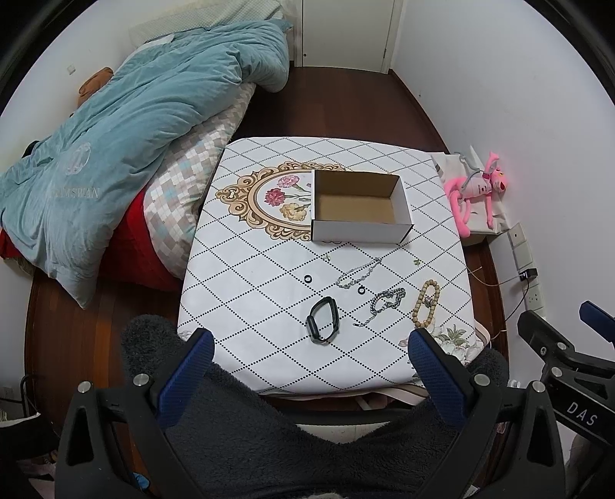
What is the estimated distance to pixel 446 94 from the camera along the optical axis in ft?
3.165

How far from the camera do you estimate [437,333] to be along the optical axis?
36.9 centimetres

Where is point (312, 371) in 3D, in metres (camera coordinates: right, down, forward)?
(0.005, 0.176, 0.346)

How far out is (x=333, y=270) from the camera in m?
0.417

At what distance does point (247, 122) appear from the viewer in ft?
4.141

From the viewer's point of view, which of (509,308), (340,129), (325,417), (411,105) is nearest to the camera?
(325,417)

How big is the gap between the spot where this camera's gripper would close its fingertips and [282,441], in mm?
252

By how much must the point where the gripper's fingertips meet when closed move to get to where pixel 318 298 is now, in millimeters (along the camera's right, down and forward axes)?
(15, 29, 265)

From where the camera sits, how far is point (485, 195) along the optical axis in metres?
0.764

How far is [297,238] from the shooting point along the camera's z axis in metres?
0.441

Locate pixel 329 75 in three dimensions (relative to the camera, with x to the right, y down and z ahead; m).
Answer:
(0.179, -1.645, 1.611)

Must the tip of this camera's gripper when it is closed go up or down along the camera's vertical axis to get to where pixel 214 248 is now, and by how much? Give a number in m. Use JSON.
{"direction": "up", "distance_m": 0.058}

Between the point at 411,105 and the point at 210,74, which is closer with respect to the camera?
the point at 210,74

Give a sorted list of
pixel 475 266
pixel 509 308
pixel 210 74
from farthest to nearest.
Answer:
1. pixel 475 266
2. pixel 509 308
3. pixel 210 74

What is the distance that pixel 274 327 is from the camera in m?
0.374

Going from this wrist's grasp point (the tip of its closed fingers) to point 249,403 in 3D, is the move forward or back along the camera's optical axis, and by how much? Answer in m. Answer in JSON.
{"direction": "forward", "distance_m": 0.163}

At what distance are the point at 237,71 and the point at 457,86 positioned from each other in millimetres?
1141

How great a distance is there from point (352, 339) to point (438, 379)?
0.305m

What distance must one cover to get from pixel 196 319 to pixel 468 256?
1.087 metres

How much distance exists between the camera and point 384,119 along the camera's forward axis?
1320mm

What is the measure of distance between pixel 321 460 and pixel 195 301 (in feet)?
1.094

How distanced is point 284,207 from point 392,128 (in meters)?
1.256

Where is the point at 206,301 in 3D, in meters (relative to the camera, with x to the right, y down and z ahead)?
(-0.182, 0.071, 0.387)

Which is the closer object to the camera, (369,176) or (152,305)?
(369,176)

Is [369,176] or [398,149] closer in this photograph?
[369,176]

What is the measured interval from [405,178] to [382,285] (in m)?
0.286

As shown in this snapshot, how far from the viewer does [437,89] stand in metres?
1.039
